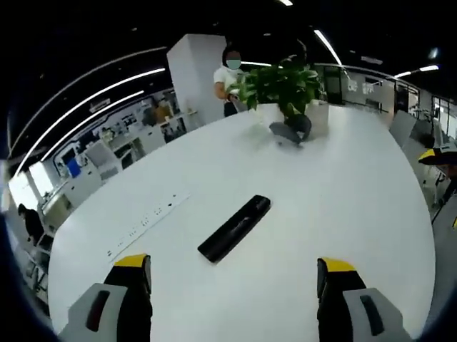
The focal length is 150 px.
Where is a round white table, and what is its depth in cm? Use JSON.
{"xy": [343, 185], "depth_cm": 27.6}
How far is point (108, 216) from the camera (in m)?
0.348
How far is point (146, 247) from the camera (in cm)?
24.4
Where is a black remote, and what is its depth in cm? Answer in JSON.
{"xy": [234, 228], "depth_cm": 23.9}
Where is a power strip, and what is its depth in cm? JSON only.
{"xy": [146, 221], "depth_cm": 30.7}
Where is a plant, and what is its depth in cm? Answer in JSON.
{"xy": [282, 82], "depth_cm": 42.1}
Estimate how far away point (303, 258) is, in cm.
18.2
